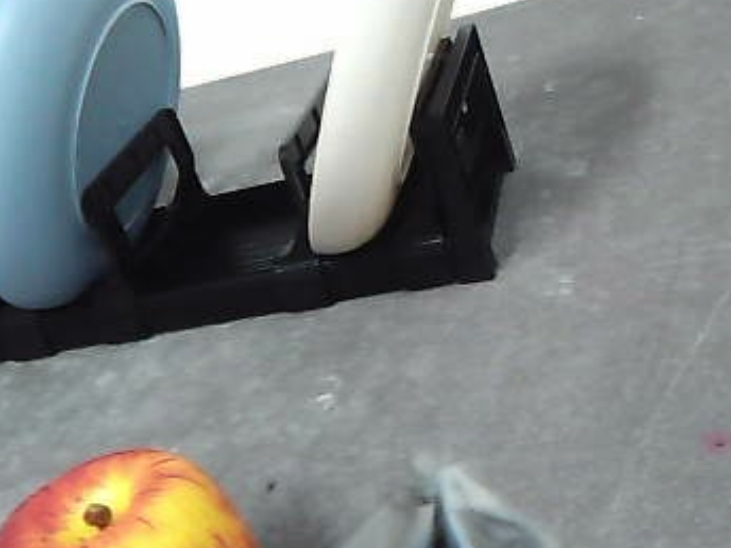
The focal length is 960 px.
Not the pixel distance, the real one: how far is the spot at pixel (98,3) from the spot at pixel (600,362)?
25.9 cm

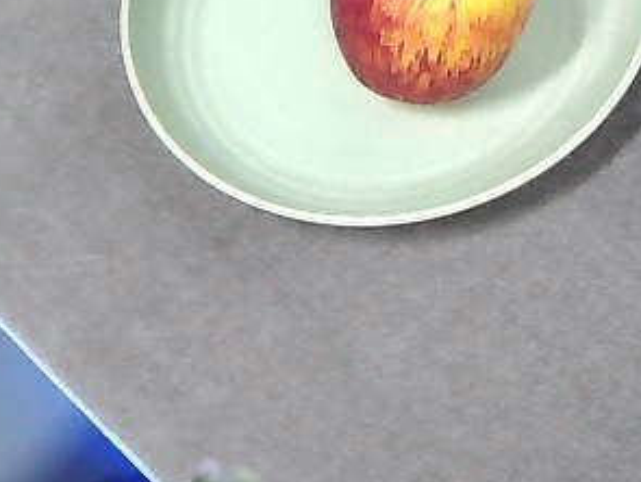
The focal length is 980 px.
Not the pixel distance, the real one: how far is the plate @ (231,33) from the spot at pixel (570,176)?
14.7 cm

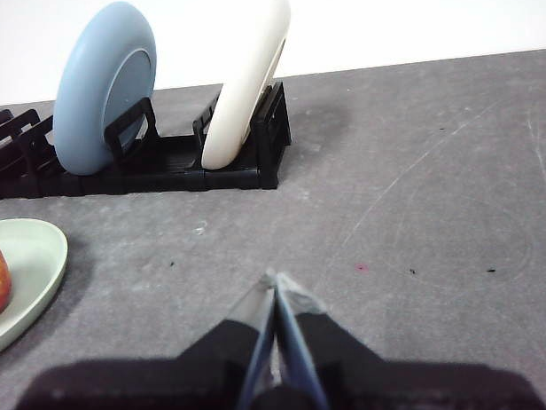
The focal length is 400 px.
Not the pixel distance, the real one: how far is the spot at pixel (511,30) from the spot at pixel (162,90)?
63.4 cm

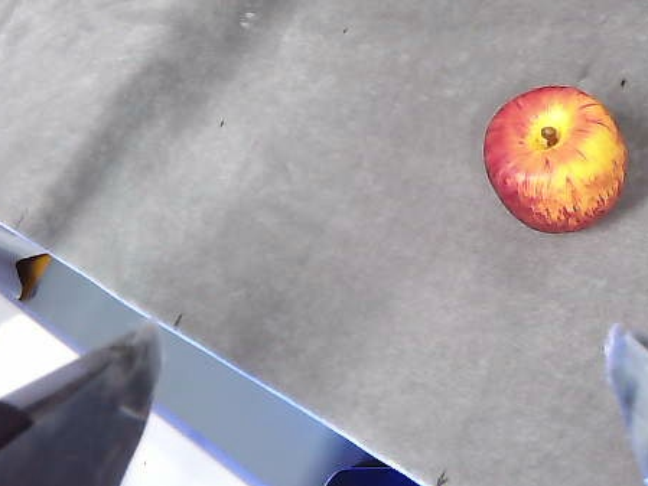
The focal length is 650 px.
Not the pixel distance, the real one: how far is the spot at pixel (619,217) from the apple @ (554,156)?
6.8 cm

